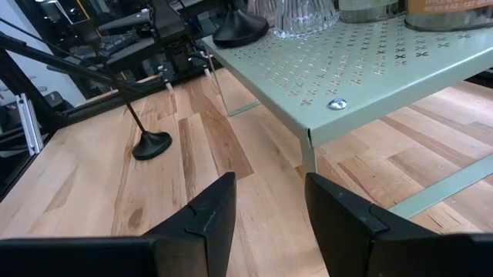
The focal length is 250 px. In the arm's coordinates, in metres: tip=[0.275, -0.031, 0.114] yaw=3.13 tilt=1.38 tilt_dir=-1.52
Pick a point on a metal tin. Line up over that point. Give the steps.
Metal tin: pixel (466, 19)
Where the gripper would land: below the image
Error right in the image ≈ 0.137 m
Error up in the image ≈ 0.093 m
Image right, in the arm's axes = (cos(yaw), sin(yaw)) = (cos(3.13), sin(3.13)) = (-1.000, 0.012)
Image up, in the arm's axes = (-sin(yaw), cos(yaw)) = (-0.012, -1.000)
Move = error right * image right + error up * image up = 0.137 * (-1.000, 0.012) + 0.093 * (-0.012, -1.000) = (-0.138, -0.091) m
Target = tip + move = (0.275, -0.031) + (-0.138, -0.091) = (0.137, -0.122) m
Distance to move = sqrt((-0.138)^2 + (-0.091)^2) = 0.165 m
Lined up before the move (within 0.02 m)? 0.165 >= 0.02, so no
